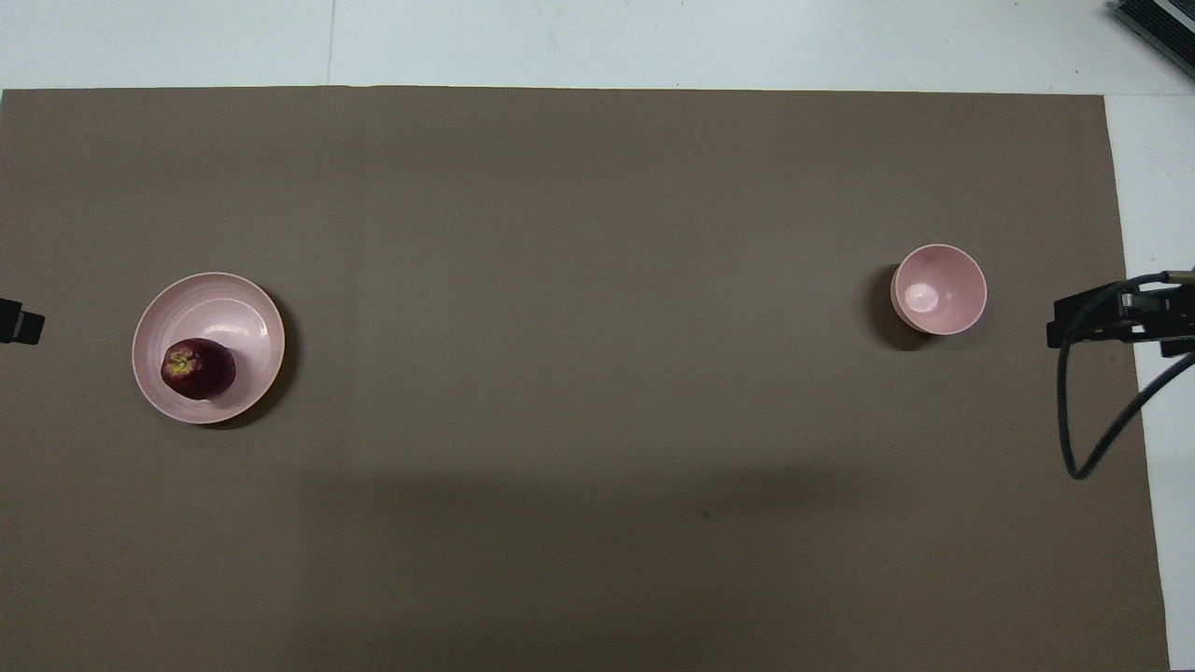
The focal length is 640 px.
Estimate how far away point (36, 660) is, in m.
0.805
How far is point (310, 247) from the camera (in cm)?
89.0
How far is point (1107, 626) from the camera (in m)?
0.838
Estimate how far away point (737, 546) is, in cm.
84.7
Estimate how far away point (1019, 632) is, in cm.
83.3
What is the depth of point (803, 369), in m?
0.883
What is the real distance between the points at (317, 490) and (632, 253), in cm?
52.9
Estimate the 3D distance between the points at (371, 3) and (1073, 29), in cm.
105.0
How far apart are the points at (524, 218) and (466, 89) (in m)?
0.213
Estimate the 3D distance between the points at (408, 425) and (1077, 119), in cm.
105.0
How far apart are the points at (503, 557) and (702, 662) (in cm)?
29.0
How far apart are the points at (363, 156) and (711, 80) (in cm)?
51.6
